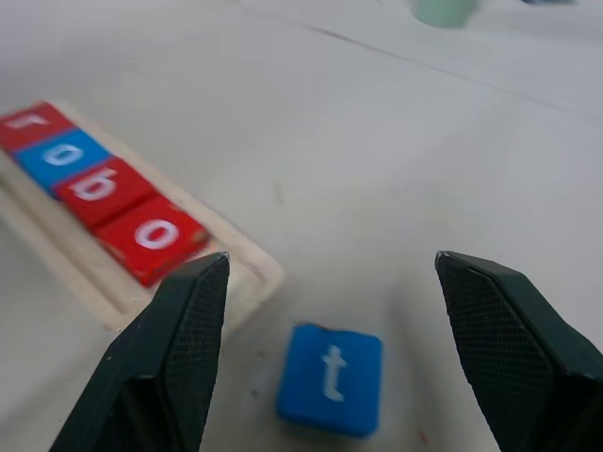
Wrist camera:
**Question:** Guess how far point (305, 287) is from the lens. Reply in plain English.
**Answer:** From the viewpoint of this photo, point (305, 287) is 14.2 cm away.

**Question:** Give me the depth of point (154, 261). Reply in plain English.
**Answer:** The distance from the camera to point (154, 261) is 13.8 cm.

**Question:** Say the depth of point (50, 268). Reply in plain English.
**Answer:** The camera is separated from point (50, 268) by 14.1 cm.

